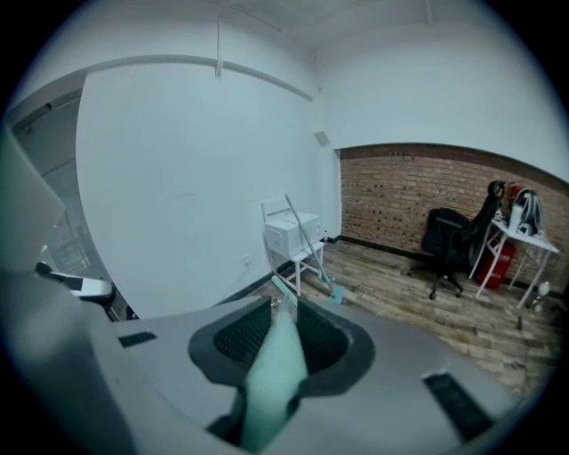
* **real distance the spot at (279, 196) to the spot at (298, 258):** 66 cm
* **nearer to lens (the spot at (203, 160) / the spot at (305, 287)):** The spot at (203, 160)
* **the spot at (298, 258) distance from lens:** 109 cm
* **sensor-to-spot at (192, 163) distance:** 76 cm
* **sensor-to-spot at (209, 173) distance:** 86 cm
